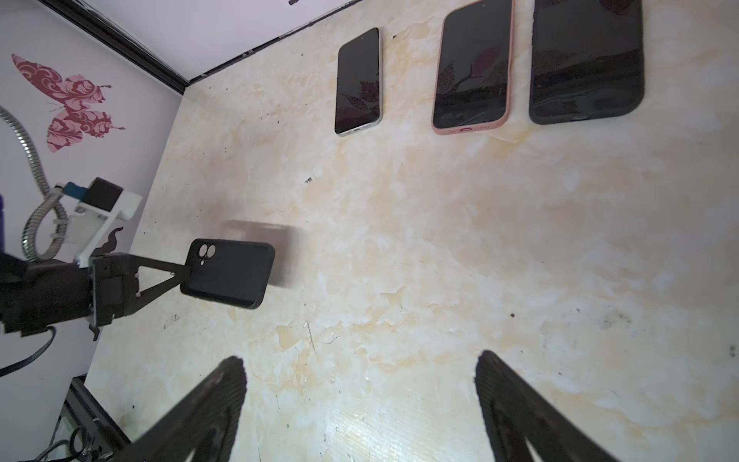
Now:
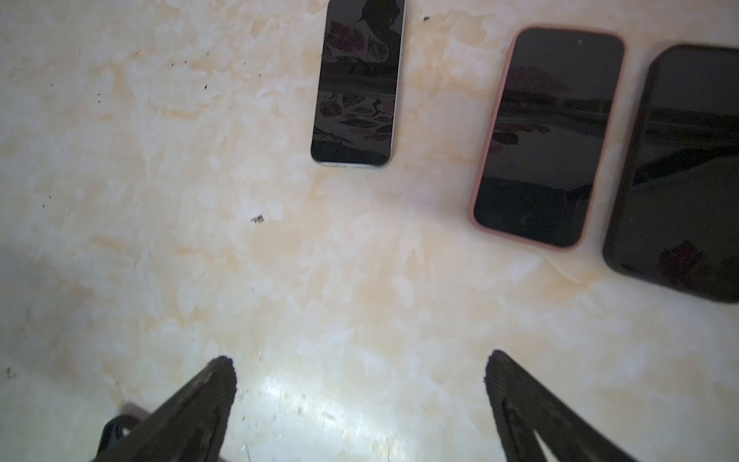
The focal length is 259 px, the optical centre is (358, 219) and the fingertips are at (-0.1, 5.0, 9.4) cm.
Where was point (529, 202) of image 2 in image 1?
[468, 101]
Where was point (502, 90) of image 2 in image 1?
[440, 50]
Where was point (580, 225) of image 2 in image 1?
[505, 103]
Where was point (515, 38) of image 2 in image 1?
[444, 21]
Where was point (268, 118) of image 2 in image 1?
[311, 124]
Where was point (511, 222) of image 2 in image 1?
[459, 119]
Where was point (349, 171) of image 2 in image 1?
[358, 133]
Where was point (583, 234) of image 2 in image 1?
[512, 109]
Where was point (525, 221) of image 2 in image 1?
[468, 114]
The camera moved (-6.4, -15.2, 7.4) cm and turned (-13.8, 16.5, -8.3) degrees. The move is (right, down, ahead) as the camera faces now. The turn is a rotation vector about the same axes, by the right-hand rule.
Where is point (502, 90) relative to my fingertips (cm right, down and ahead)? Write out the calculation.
In image 1: (440, 50)
Lens distortion: small, but non-square pixels can throw off triangulation
Estimated depth ≈ 19.3 cm
Right of the camera ≈ 10.8 cm
Down from the camera ≈ -9.0 cm
From the fingertips = (right, down, depth) − fingertips = (10.8, -9.0, 19.3) − (-0.1, 5.0, 9.4) = (10.9, -14.0, 9.9) cm
Between the fingers? no
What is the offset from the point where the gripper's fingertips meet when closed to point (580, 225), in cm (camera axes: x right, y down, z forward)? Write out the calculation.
In image 1: (505, 103)
Lens distortion: small
Without the rotation = (505, 103) rotated by (13.8, -16.5, 8.3) degrees = (449, 58)
Parallax in y = 58 − 225 = -167 px
Pixels from centre = 58 − 219 = -161 px
Depth = (focal length × move down − pixels from centre × move ahead) ÷ parallax = (259 × (-15.2) − (-161) × 7.4) ÷ (-167) = (-3936.8 − (-1191.4)) ÷ (-167) = -2745.4 ÷ (-167) = 16.4 cm
Right of the camera = (x − centre x) × depth ÷ focal length = (580 − 358) × 16.4 ÷ 259 = 14.1 cm
Down from the camera = (y − centre y) × depth ÷ focal length = (225 − 219) × 16.4 ÷ 259 = 0.4 cm
From the fingertips = (right, down, depth) − fingertips = (14.1, 0.4, 16.4) − (-0.1, 5.0, 9.4) = (14.2, -4.6, 7.0) cm
Between the fingers? no
